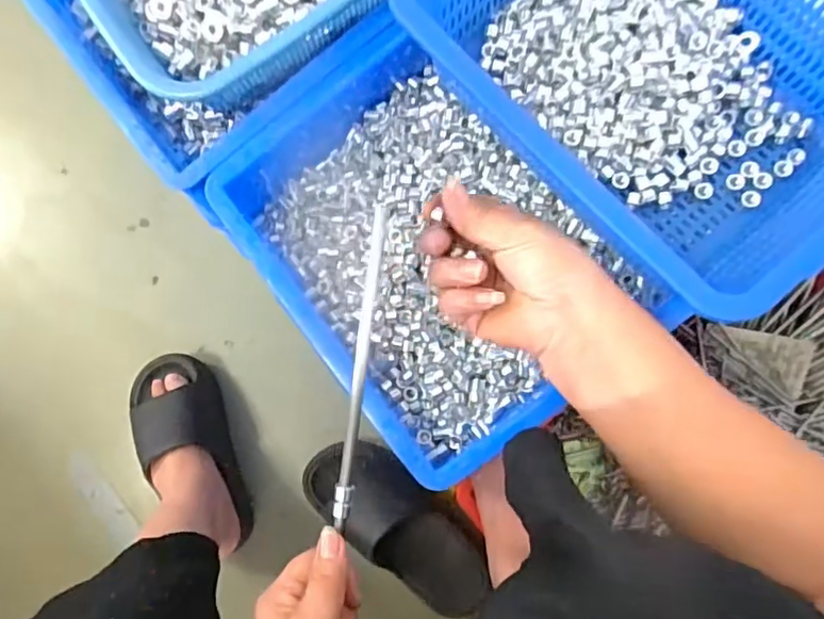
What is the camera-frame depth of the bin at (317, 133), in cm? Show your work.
Opposite edges: (294, 82), (551, 418)
Real span parallel to the image plane ≈ 34.1 cm
Apparent span = √((551 − 294)² + (418 − 82)²) = 423 px
Focal length ≈ 610 px
Depth = focal length × real span ÷ apparent span = 610 × 34.1 ÷ 423 = 49.2 cm
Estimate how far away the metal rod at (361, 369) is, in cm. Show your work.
Opposite edges: (381, 205), (338, 532)
Real span parallel to the image plane ≈ 19.7 cm
Apparent span = √((381 − 338)² + (532 − 205)²) = 330 px
Depth = focal length × real span ÷ apparent span = 610 × 19.7 ÷ 330 = 36.4 cm
